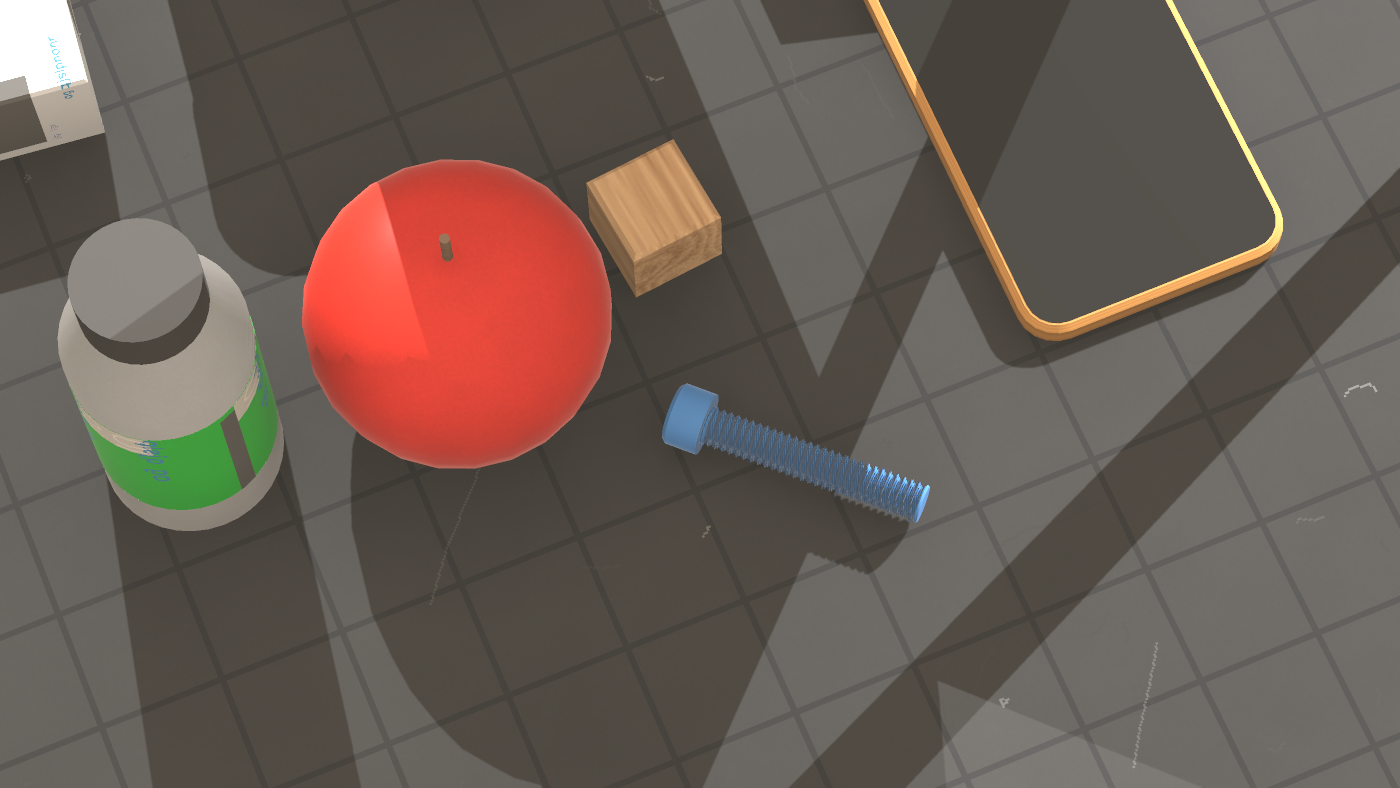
Could you estimate how far the bottle seen at (x=169, y=377) is from the camera?
The depth is 928mm.
Tell me if the bolt seen at (x=785, y=453) is nearer to the camera than 2000mm.
Yes
From this vantage point, how far off is the cube seen at (x=654, y=218)?
1005mm or so.
Find out if the surface at (x=346, y=402) is farther than 1700mm from the camera
No
Could you work out the distance between the bottle seen at (x=169, y=377) and the cube seen at (x=654, y=218)?
Somewhere around 138mm.
From this vantage point, how far off is the surface at (x=1205, y=705)?
Roughly 982mm.
Determine whether the surface at (x=217, y=390) is located at a distance greater than 2000mm from the camera.
No
